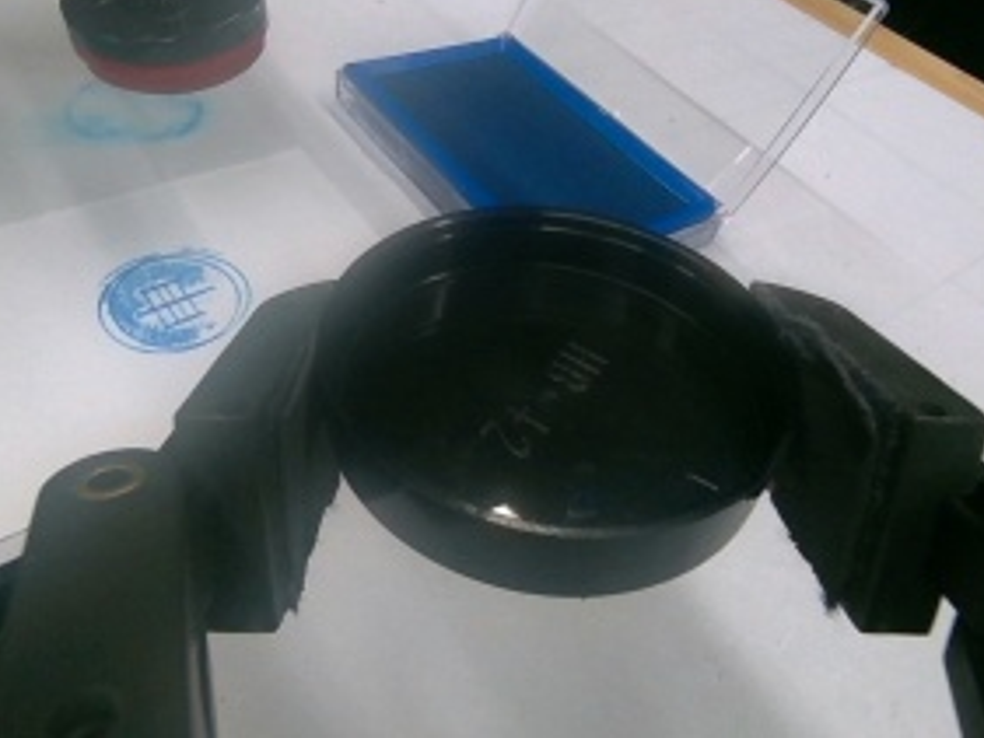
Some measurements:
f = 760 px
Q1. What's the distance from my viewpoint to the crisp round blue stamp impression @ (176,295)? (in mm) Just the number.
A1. 227

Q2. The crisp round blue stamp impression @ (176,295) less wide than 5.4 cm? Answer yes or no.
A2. Yes

